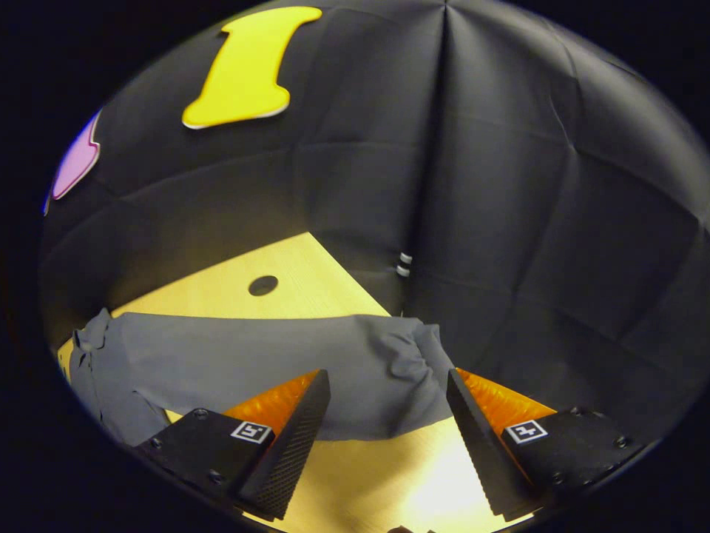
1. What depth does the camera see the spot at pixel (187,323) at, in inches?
12.5in
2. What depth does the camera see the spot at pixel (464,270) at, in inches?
19.4in
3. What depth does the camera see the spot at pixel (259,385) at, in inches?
9.0in
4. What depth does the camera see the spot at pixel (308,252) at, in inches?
19.1in
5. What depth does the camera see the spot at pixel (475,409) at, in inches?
3.2in
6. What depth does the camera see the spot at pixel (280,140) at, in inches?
14.5in
